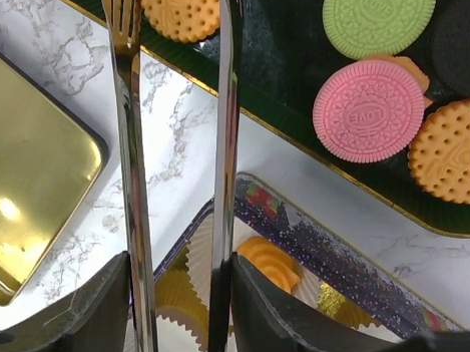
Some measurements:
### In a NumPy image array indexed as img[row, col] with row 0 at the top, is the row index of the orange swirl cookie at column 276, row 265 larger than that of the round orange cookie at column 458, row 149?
Yes

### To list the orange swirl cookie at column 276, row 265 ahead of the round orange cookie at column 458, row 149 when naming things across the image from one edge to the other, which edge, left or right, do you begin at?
Left

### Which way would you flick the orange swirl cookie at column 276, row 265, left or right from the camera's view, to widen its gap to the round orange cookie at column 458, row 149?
Left

